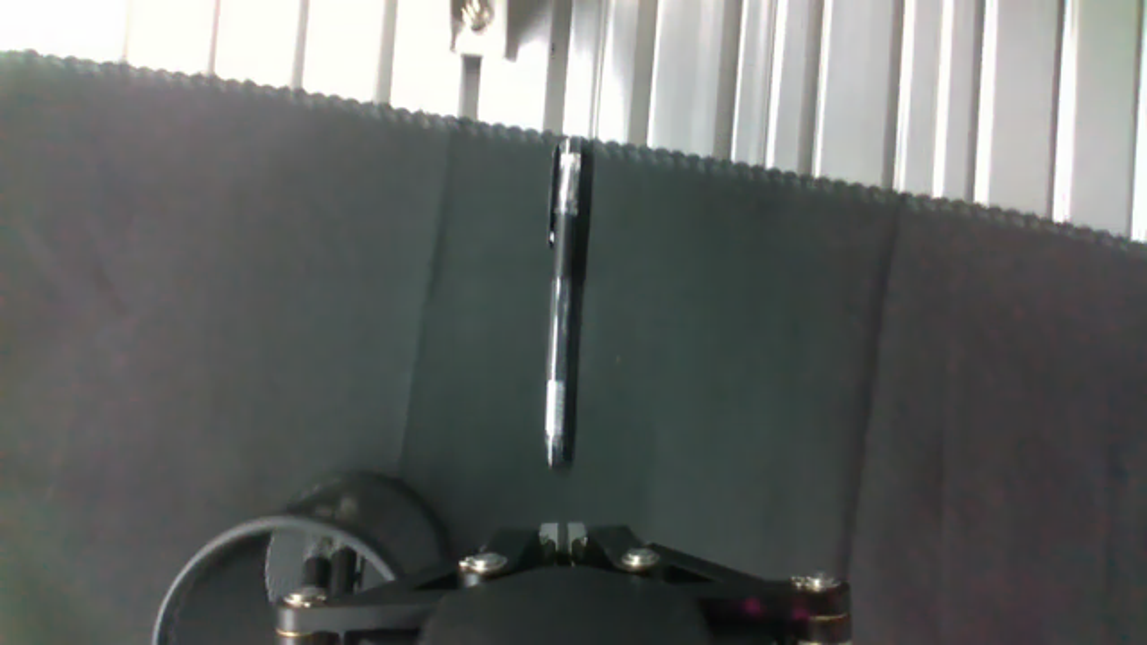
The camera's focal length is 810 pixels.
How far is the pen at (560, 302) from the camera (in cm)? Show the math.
Actual size ≈ 14.9 cm
Endpoints: (554, 466), (567, 139)
Size in the image = √((567 - 554)² + (466 - 139)²) = 327 px
Depth = focal length · actual size / size in the image = 810 · 14.9 / 327 = 36.9 cm
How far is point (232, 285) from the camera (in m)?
0.36
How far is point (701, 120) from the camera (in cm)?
37.8
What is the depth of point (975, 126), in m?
0.38
